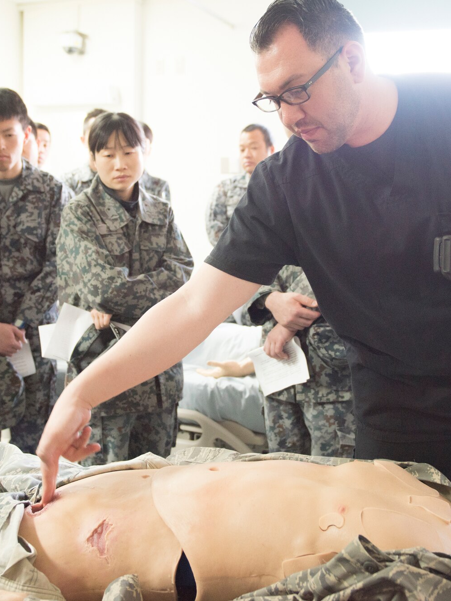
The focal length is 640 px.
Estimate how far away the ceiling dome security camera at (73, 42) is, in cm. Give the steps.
Edges: (59, 37), (87, 36)
True size: about 23.4 cm
Size in the image = sqrt((87 - 59)^2 + (37 - 36)^2) = 28 px
Distance from the camera = focal length * true size / size in the image = 640 * 23.4 / 28 = 534.9 cm
